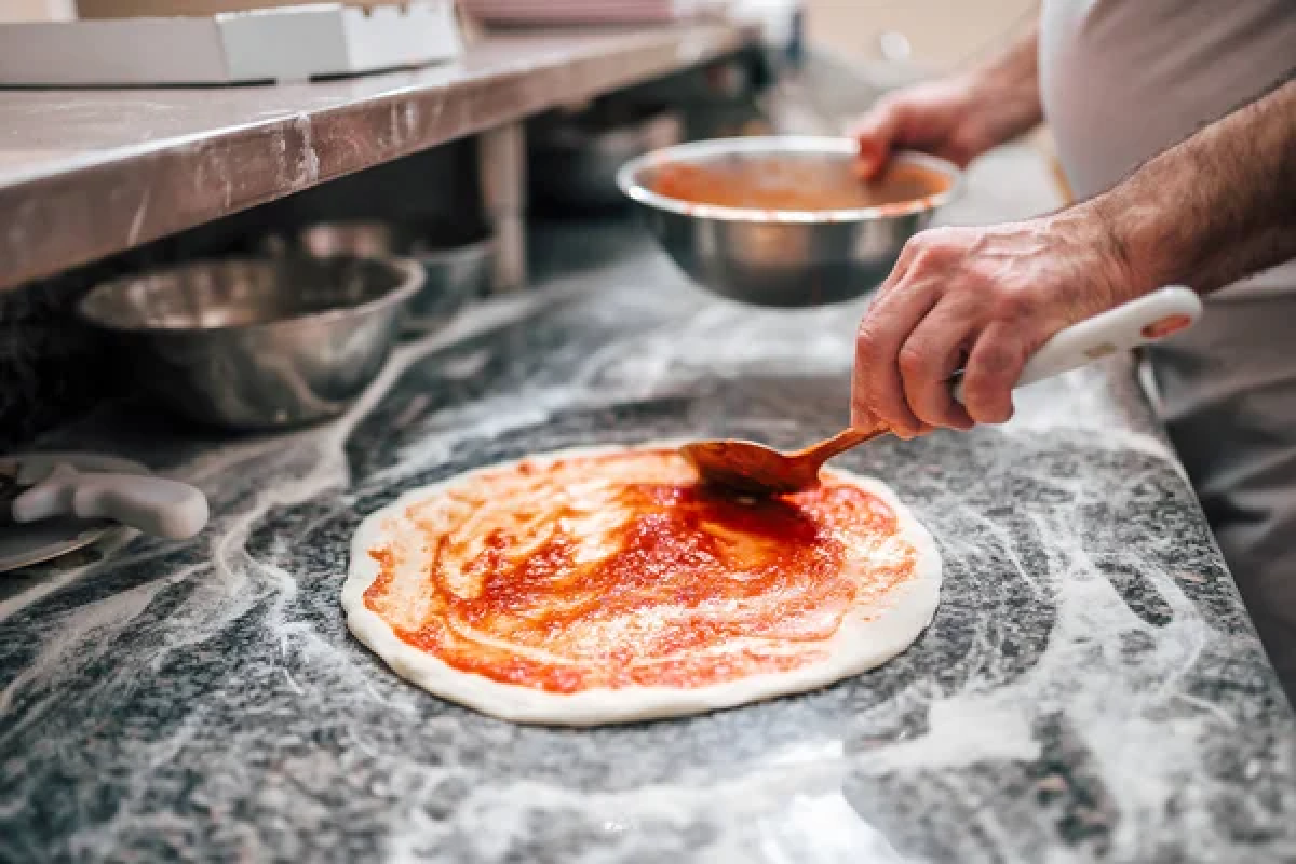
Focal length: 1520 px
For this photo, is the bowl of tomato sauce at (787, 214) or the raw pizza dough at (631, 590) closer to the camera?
the raw pizza dough
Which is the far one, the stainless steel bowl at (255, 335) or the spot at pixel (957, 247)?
the stainless steel bowl at (255, 335)
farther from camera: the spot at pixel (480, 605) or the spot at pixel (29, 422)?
the spot at pixel (29, 422)
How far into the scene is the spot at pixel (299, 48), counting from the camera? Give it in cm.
~90.3 centimetres
